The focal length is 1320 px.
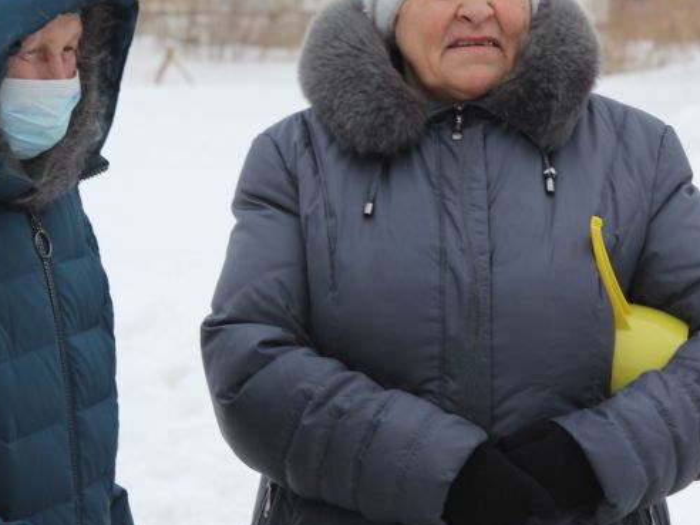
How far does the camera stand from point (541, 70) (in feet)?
7.55

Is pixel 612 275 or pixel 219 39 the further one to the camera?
pixel 219 39

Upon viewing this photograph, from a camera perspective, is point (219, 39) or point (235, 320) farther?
point (219, 39)

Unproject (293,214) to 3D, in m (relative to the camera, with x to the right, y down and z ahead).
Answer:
(-0.10, -0.09, 2.32)

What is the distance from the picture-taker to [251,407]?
2.15 m

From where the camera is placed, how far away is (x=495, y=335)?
85.9 inches

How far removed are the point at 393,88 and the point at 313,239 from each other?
0.30 meters

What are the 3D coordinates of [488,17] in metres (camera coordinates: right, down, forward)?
(0.25, -0.44, 2.36)

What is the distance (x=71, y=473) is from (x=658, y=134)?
1.19m

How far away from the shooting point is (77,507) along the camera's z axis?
83.1 inches

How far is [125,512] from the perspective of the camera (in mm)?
2421

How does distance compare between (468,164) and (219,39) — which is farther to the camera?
(219,39)

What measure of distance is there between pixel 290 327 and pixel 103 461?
1.24 ft

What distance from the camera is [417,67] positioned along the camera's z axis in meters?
2.43

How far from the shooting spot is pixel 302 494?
2165 millimetres

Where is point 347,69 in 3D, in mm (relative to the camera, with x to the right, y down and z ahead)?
(-4, -345, 2342)

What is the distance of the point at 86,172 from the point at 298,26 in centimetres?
1398

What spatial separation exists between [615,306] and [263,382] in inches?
24.1

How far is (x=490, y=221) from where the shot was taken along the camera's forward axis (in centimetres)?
224

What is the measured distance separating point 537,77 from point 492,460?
2.25ft

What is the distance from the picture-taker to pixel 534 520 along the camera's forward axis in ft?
7.08
